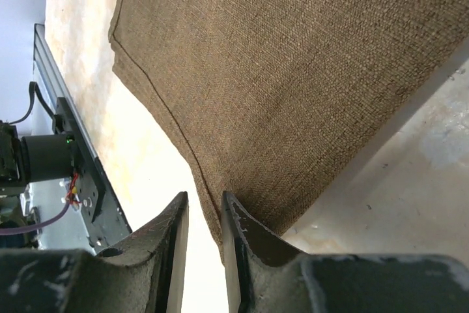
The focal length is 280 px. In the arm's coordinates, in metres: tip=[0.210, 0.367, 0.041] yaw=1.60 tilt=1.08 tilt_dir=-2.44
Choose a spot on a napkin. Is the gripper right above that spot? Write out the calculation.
Napkin: at (275, 91)
Going straight down, the gripper lands at: (241, 189)
Gap right in the picture ≈ 0.028 m
Gap up in the picture ≈ 0.054 m
Picture right, in the arm's axes = (cos(yaw), sin(yaw)) = (cos(1.60), sin(1.60)) = (-0.029, 1.000)
Picture up, in the arm's axes = (-sin(yaw), cos(yaw)) = (-1.000, -0.029)
Move = gap right × picture right + gap up × picture up = 0.028 × (-0.029, 1.000) + 0.054 × (-1.000, -0.029) = (-0.055, 0.026) m
Target = tip + move = (0.210, 0.367) + (-0.055, 0.026) = (0.155, 0.393) m
Length of the move = √((-0.055)² + 0.026²) = 0.061 m
Lined up (within 0.02 m)? 0.061 ≥ 0.02, so no
